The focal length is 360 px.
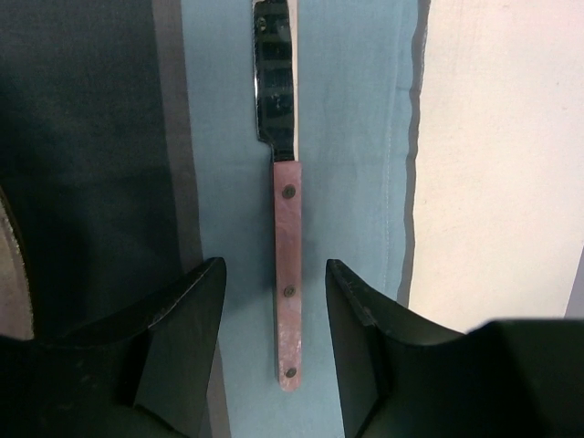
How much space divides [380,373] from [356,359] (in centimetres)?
2.2

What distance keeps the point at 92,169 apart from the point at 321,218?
9.4cm

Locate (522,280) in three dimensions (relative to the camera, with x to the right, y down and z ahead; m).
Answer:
(0.190, 0.045, 0.286)

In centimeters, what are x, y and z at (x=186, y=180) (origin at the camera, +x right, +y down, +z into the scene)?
(-3.7, -1.6, 12.8)

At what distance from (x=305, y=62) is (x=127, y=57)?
64 mm

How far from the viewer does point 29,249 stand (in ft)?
0.36

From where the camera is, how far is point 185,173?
0.13 metres

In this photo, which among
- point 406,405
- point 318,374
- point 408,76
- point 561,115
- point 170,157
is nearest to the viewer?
point 406,405

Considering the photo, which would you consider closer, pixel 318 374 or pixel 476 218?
pixel 318 374

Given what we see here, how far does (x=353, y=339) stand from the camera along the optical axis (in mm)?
86

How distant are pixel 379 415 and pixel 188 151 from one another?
0.10 m

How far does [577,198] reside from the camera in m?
0.29

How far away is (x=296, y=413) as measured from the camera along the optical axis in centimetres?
19.8

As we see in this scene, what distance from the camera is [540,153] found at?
24.4cm

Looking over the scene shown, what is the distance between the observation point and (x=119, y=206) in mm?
119

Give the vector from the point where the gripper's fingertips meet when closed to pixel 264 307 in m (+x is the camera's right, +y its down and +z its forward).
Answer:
(-0.006, 0.021, 0.015)

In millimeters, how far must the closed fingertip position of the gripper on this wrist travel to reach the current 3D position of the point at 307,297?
35

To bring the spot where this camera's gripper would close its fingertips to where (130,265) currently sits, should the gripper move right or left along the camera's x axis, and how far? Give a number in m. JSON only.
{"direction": "left", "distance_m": 0.051}

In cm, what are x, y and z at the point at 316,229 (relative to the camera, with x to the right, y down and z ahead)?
(1.3, 0.2, 16.4)

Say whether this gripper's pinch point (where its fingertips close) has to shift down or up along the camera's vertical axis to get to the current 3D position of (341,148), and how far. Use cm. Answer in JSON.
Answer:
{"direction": "up", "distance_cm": 5.1}

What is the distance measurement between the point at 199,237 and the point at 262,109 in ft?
0.18

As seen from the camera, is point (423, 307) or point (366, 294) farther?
point (423, 307)

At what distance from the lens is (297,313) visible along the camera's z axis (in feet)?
0.56

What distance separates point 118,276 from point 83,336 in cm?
6.2

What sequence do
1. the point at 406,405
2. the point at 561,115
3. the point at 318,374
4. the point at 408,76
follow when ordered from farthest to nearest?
the point at 561,115 > the point at 318,374 > the point at 408,76 > the point at 406,405

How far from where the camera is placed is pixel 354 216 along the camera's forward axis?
0.17 meters
